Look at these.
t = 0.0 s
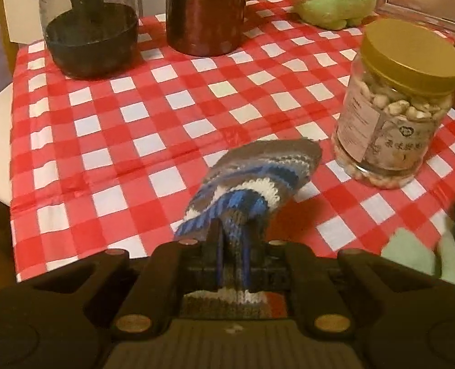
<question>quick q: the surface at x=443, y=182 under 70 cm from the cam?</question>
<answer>Yes</answer>
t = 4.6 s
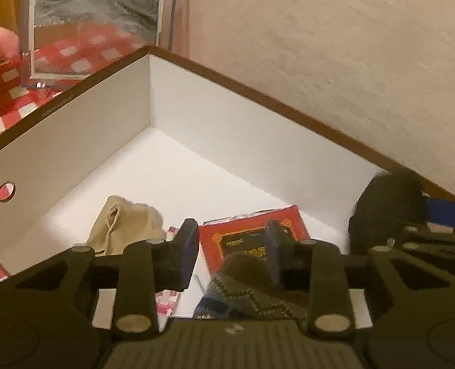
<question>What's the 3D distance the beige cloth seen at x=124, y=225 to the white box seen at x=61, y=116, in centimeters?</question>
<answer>11.3</answer>
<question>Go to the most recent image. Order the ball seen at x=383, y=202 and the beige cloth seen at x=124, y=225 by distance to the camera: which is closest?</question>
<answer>ball</answer>
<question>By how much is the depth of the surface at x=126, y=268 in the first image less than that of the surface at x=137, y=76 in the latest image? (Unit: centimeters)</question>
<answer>24.3</answer>
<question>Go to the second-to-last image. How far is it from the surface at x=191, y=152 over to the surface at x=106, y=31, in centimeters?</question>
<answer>19.1</answer>
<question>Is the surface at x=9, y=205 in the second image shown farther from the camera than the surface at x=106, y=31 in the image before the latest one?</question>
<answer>No</answer>
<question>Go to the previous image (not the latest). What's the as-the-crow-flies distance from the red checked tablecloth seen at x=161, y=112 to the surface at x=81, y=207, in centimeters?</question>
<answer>14.3</answer>
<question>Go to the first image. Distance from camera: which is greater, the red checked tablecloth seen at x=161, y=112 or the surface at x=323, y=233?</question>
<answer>red checked tablecloth seen at x=161, y=112</answer>
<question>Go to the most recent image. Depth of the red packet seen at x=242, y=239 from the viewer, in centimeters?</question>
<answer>33.1</answer>
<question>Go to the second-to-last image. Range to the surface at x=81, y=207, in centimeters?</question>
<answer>28.0</answer>
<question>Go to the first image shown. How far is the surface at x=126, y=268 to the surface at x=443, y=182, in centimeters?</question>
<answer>34.7</answer>
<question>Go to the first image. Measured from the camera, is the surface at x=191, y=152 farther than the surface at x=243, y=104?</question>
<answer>No</answer>
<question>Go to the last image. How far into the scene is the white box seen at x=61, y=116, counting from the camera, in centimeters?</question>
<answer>26.8</answer>
